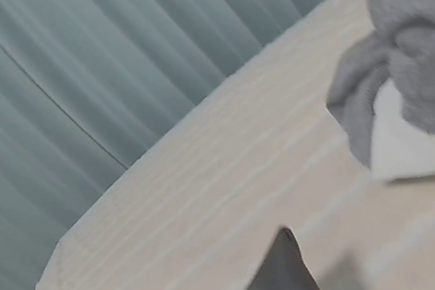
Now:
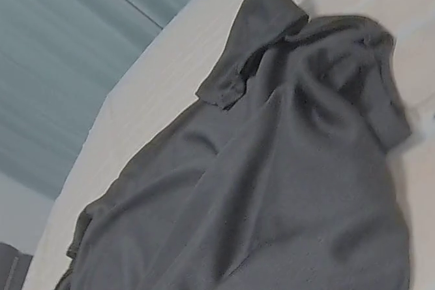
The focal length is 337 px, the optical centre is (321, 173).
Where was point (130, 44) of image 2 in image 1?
[89, 178]
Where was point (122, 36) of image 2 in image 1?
[80, 169]
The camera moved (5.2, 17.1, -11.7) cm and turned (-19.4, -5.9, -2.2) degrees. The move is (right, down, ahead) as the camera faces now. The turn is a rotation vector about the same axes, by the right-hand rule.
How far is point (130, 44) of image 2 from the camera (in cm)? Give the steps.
Match in image 1: (89, 178)
Lens distortion: too large to triangulate
Depth ≈ 147.4 cm
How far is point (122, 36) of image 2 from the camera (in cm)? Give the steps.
Match in image 1: (80, 169)
Lens distortion: too large to triangulate
Depth ≈ 143.9 cm
